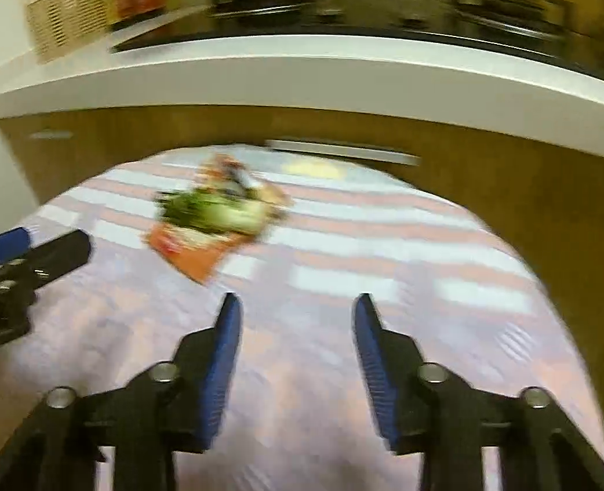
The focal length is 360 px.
The depth of the point at x=379, y=284 is 23.4 cm.
The real-world distance between the point at x=466, y=40 and the point at x=379, y=284 is approximately 25.5 cm.
Comparing the point at x=492, y=357 with the point at x=360, y=50, the object at greater depth is the point at x=360, y=50.
The depth at the point at x=264, y=126 is 34.8 cm.
Relative to the camera, the point at x=466, y=40 sits at a depth of 28.1 cm.
The segment joining the point at x=360, y=50 and the point at x=406, y=138 has a length of 9.1 cm.
